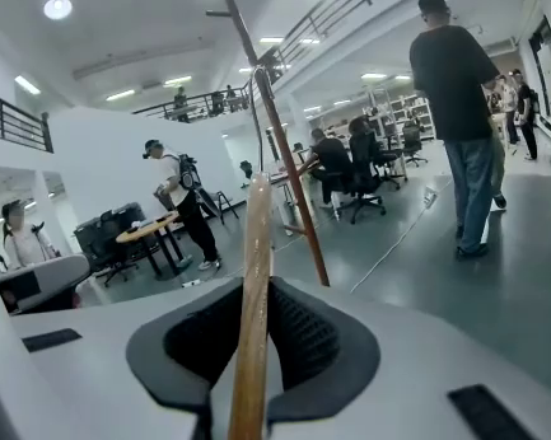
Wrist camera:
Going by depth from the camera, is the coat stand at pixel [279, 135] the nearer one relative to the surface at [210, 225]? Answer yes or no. yes
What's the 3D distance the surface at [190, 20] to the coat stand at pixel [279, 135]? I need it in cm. 730 cm
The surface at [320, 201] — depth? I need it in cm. 367 cm
